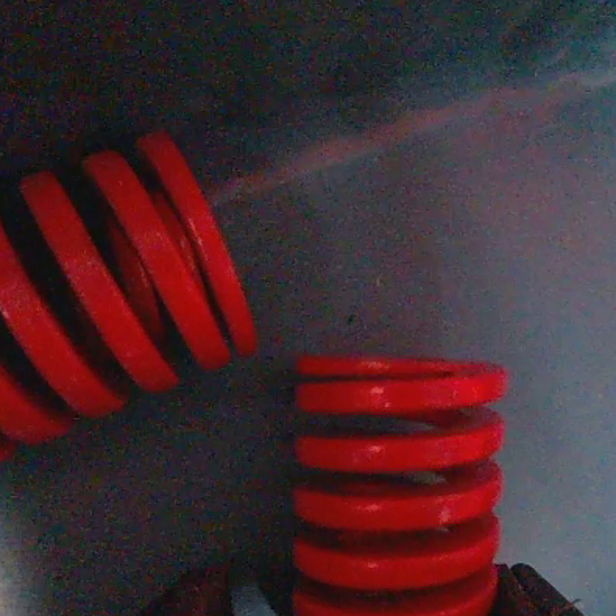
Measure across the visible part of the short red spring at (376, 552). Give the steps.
Real span ~ 2.7 cm
Opposite edges: (293, 550), (493, 557)
Apparent span = sqrt((493 - 293)**2 + (557 - 550)**2) = 200 px
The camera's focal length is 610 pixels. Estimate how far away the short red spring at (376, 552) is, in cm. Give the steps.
Distance = focal length * real span / apparent span = 610 * 2.7 / 200 = 8.2 cm
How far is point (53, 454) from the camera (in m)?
0.088
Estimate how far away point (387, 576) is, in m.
0.076
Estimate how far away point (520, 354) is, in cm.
10.8
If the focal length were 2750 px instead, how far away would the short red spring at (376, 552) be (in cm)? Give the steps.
Distance = focal length * real span / apparent span = 2750 * 2.7 / 200 = 37.1 cm
